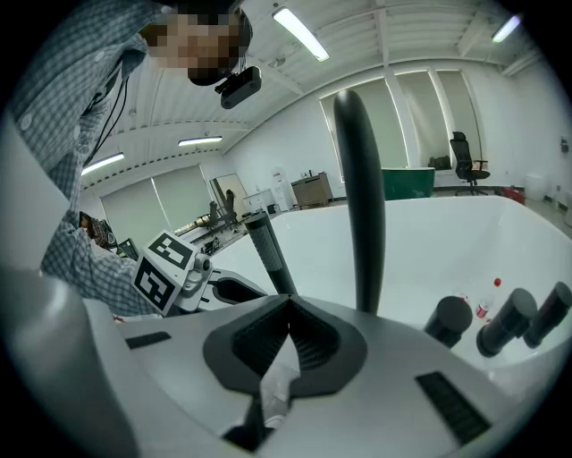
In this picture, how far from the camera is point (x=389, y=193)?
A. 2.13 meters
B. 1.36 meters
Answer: A
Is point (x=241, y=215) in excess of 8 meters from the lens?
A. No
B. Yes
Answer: A
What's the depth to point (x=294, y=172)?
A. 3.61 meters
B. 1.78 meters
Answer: A
